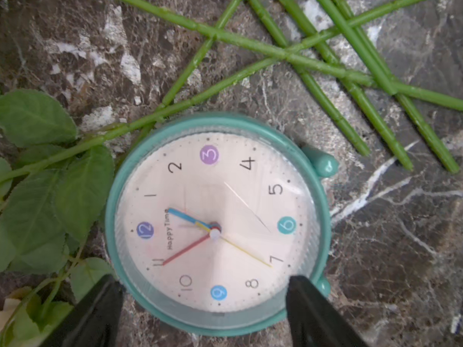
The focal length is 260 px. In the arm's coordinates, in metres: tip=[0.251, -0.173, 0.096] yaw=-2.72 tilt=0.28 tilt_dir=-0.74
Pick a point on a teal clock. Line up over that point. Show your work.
Teal clock: pixel (218, 223)
Where the gripper would land: (211, 232)
Offset right in the image ≈ 0.003 m
Offset up in the image ≈ 0.004 m
Image right, in the arm's axes = (cos(yaw), sin(yaw)) = (cos(-2.72), sin(-2.72)) = (-0.912, -0.409)
Image up, in the arm's axes = (-sin(yaw), cos(yaw)) = (0.409, -0.912)
Move = offset right × image right + offset up × image up = 0.003 × (-0.912, -0.409) + 0.004 × (0.409, -0.912) = (-0.001, -0.005) m
Goal = tip + move = (0.251, -0.173) + (-0.001, -0.005) = (0.250, -0.178) m
Length of the move = √((-0.001)² + (-0.005)²) = 0.005 m
Lined up before moving (within 0.02 m)? 0.005 < 0.02, so yes
